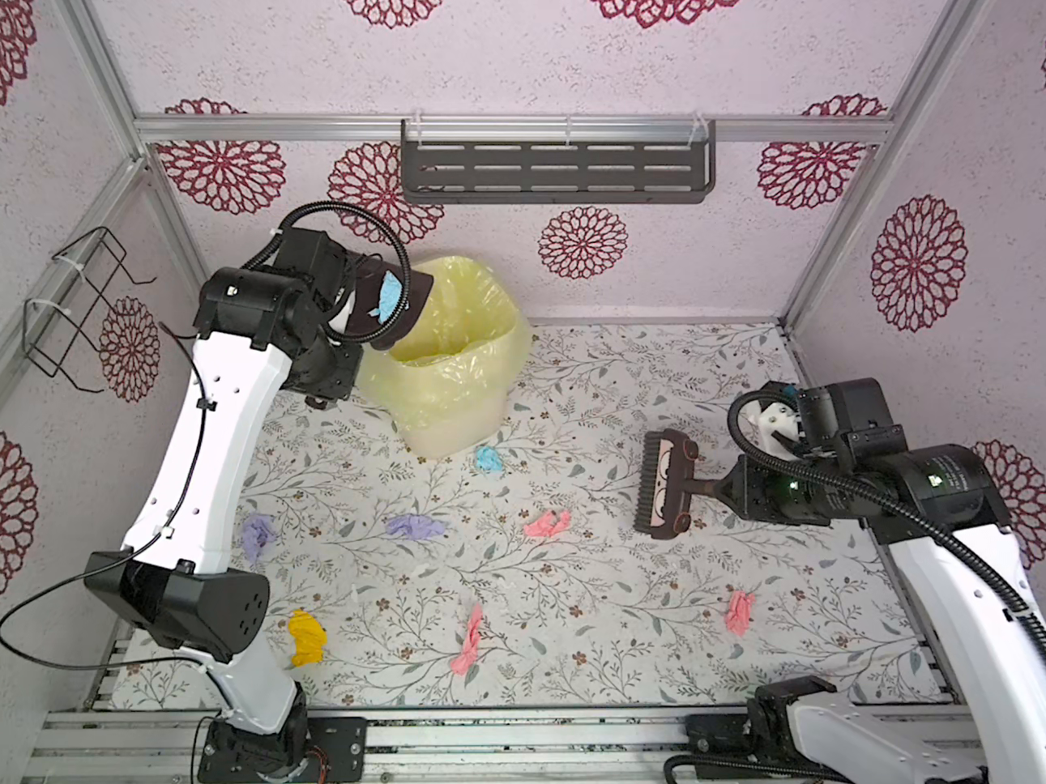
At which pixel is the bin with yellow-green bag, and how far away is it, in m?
(450, 379), 0.812 m
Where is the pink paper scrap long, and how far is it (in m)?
(462, 665), 0.814 m
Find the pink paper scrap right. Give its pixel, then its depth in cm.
(740, 604), 86.4 cm
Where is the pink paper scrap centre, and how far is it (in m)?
(552, 523), 0.946 m
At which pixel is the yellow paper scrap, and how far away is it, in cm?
(310, 638), 83.4 cm
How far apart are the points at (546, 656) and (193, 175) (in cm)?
94.7
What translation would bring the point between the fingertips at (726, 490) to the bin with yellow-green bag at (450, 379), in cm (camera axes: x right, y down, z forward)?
-33.0, -13.1, 10.1
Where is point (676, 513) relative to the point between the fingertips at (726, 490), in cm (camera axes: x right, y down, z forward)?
-3.2, 4.5, 8.3
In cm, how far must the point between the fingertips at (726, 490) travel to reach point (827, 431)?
19.9
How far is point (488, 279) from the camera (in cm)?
93.3
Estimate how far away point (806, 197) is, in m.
1.075
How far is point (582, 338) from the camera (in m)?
1.220
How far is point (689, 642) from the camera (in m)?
0.848
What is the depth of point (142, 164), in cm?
94.5
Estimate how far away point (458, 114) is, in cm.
93.1
